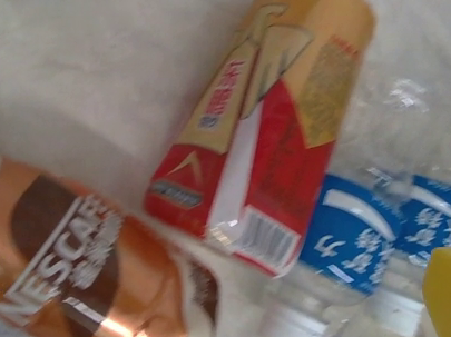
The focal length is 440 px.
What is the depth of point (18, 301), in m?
0.142
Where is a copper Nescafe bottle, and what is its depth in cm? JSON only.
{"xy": [42, 260], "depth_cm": 14.4}
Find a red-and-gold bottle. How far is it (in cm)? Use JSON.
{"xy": [270, 131], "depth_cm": 18.2}
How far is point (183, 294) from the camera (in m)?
0.166
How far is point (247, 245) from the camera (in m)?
0.174
